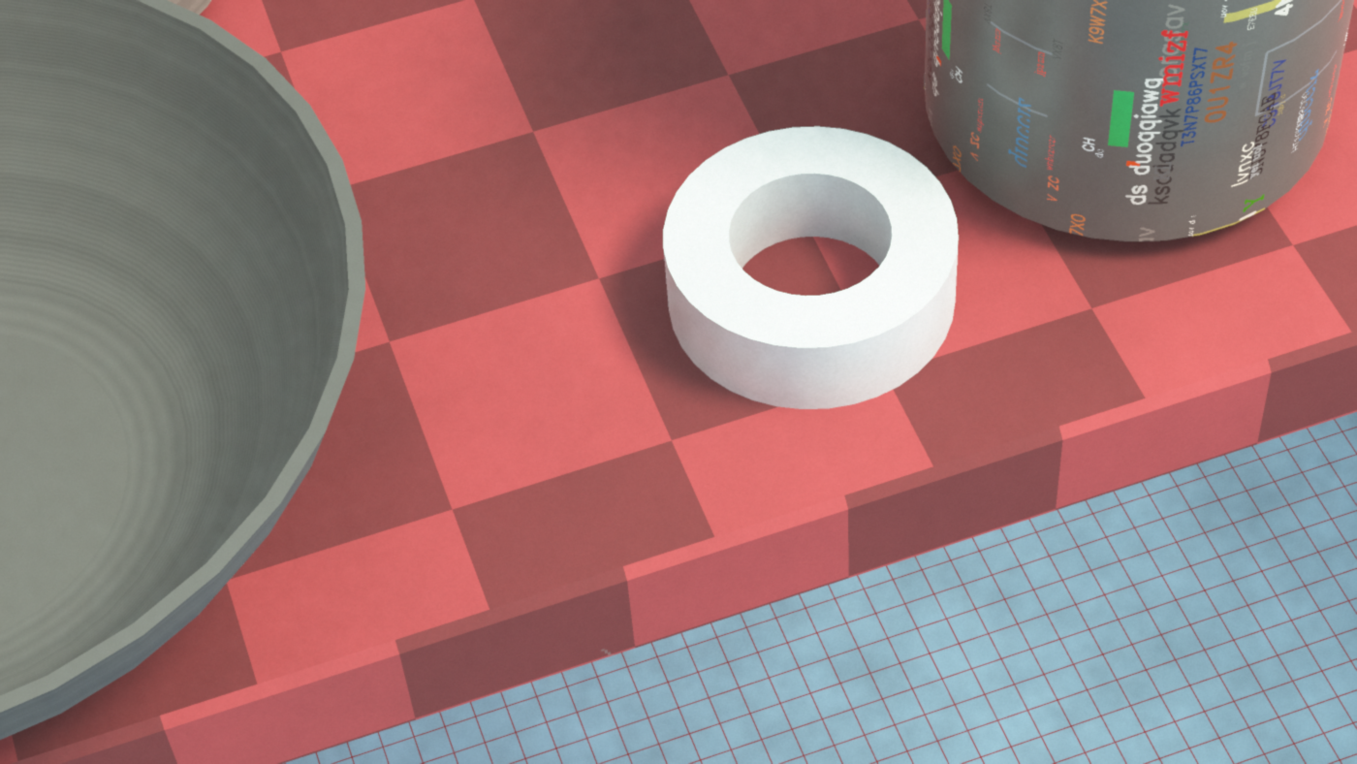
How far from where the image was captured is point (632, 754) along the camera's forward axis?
156.2cm

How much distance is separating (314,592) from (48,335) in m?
0.084

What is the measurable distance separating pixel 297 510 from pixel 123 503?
0.033 meters

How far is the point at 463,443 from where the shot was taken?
518 millimetres

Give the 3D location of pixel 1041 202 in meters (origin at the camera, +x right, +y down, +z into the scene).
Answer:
(0.072, -0.036, 0.533)

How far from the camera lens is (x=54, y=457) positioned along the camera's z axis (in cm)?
51.6

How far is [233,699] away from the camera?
0.486 m

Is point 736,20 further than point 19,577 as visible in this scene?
Yes

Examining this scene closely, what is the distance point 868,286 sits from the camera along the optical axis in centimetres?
51.3

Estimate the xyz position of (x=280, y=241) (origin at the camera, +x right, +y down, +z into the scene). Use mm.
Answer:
(-76, -27, 508)

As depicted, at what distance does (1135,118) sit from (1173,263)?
0.043m

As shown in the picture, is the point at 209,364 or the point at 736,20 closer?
the point at 209,364

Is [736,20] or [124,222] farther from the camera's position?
[736,20]

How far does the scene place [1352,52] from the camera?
1.874 feet

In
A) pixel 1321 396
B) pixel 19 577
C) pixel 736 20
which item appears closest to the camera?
pixel 19 577

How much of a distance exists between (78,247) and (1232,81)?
230 mm

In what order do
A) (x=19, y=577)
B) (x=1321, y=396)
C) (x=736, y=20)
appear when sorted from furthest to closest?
1. (x=736, y=20)
2. (x=1321, y=396)
3. (x=19, y=577)

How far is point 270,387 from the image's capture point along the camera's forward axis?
0.501m

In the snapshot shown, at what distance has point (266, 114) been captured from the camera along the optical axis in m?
0.507

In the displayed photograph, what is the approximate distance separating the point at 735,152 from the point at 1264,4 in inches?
4.33

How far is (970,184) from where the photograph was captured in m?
0.553

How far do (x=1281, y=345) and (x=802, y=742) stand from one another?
1.062 meters

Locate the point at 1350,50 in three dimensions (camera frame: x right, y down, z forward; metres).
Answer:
(0.144, -0.071, 0.572)
